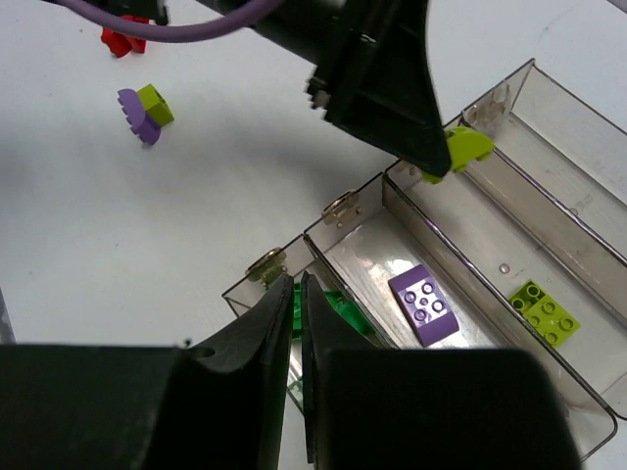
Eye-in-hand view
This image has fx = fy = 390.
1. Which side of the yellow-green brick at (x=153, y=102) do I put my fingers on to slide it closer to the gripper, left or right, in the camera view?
left
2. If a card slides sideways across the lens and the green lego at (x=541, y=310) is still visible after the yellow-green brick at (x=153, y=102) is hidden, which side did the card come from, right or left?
left
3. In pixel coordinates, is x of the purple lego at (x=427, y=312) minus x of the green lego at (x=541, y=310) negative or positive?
negative
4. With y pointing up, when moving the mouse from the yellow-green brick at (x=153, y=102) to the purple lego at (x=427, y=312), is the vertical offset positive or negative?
negative
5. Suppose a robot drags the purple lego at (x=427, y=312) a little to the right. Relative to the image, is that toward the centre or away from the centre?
away from the centre
